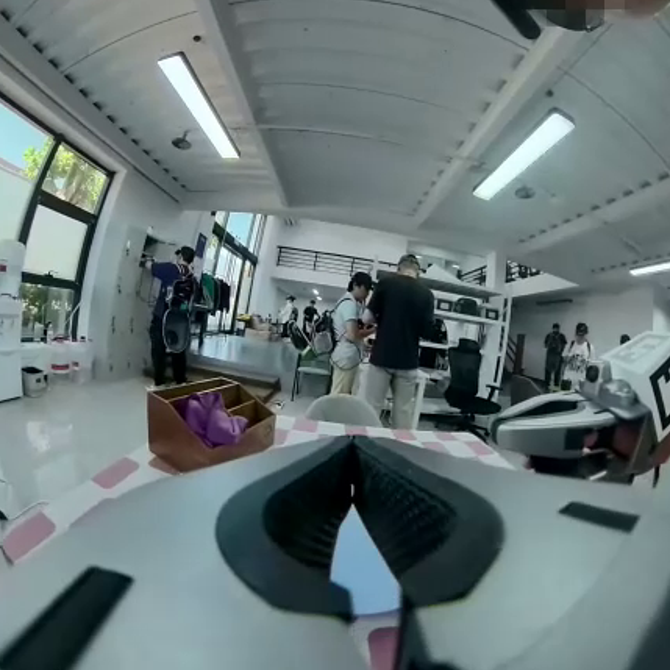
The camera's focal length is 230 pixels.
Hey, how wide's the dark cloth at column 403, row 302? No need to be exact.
0.4 metres

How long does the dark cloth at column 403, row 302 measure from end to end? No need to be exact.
0.7 metres

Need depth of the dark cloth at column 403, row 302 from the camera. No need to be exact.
1.6 metres

